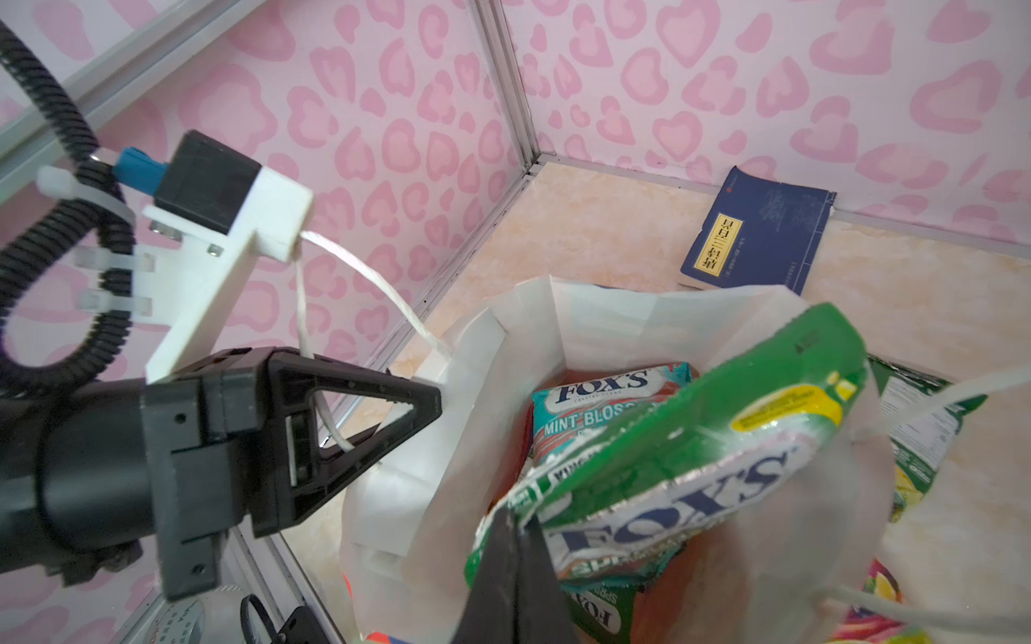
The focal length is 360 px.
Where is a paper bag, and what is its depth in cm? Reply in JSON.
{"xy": [513, 329], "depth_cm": 22.3}
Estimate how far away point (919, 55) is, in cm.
33.8
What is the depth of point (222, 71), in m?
0.375
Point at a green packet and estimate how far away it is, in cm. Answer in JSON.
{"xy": [782, 392], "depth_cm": 8.7}
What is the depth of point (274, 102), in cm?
41.7
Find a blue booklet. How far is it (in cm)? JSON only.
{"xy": [757, 242], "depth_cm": 45.8}
